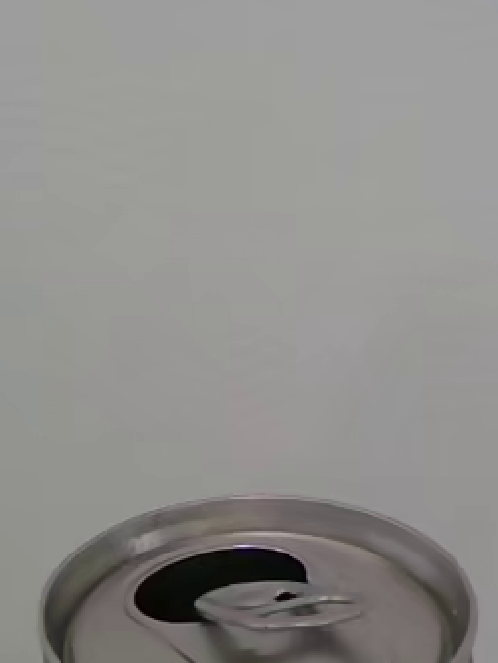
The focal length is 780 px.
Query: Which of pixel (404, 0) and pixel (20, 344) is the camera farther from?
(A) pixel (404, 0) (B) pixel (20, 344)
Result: B
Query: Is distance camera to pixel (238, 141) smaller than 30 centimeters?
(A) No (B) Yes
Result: B
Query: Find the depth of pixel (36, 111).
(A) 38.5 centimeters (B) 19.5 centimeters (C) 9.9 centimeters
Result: B
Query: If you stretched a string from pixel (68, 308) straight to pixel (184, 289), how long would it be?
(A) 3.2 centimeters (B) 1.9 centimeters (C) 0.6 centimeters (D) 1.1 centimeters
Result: A
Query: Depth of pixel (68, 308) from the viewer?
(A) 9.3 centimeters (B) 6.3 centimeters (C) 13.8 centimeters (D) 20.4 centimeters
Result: D
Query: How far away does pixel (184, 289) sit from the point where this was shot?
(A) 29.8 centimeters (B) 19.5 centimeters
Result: B
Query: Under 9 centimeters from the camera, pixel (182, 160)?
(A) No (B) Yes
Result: A
